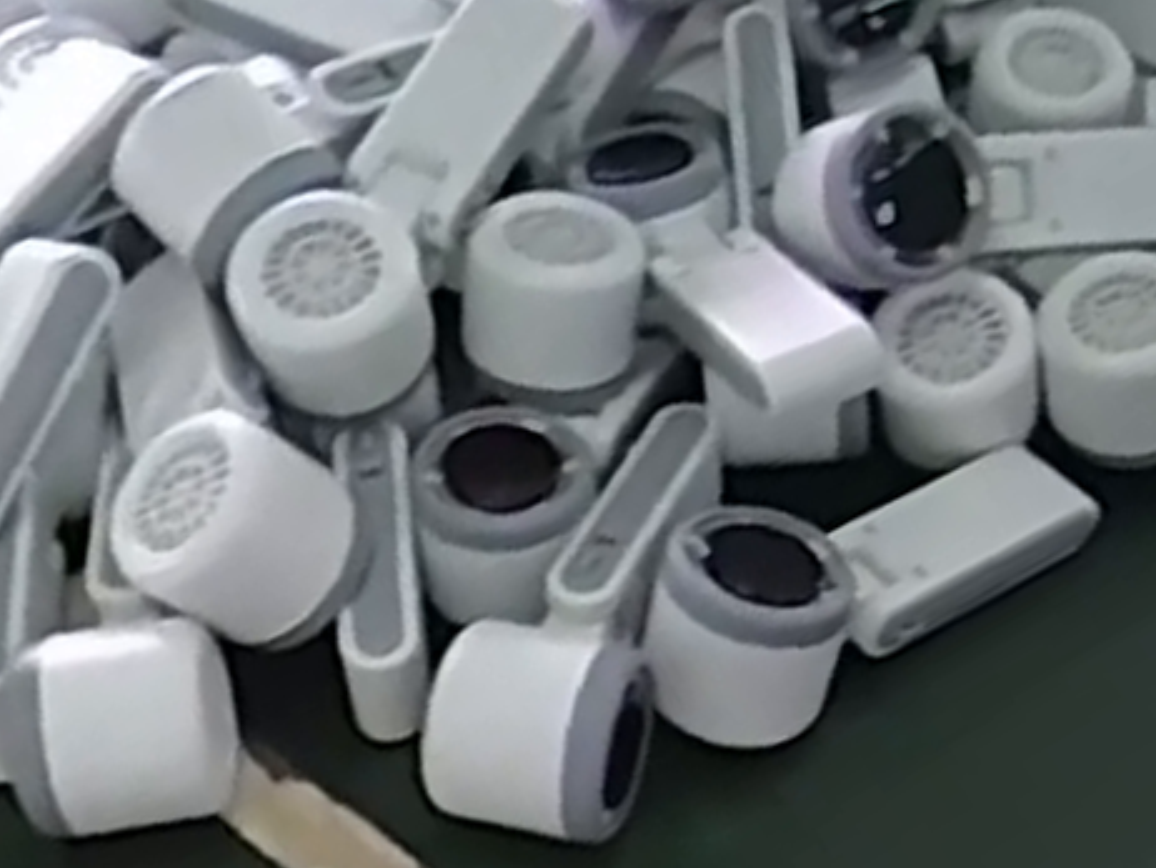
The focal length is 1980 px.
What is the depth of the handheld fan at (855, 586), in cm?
62.5
